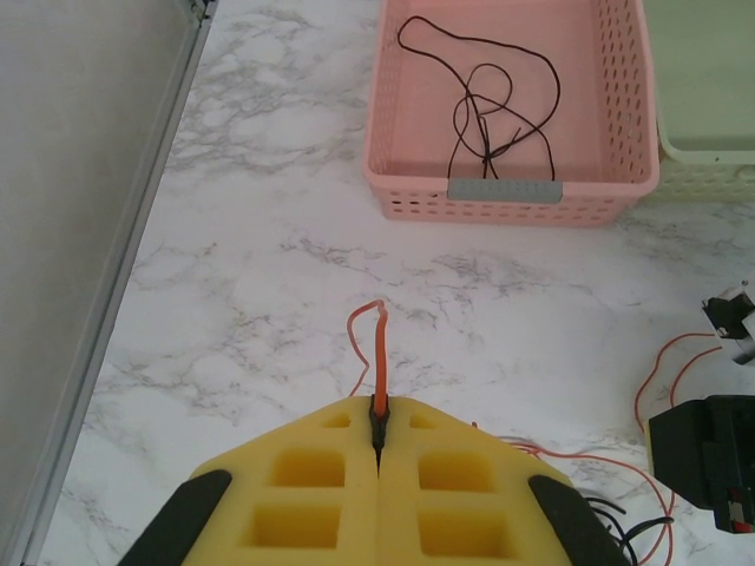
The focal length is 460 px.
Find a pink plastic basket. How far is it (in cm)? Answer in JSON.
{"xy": [602, 135], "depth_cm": 41.2}
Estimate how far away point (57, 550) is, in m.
0.355
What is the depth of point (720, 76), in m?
0.425
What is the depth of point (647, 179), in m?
0.318
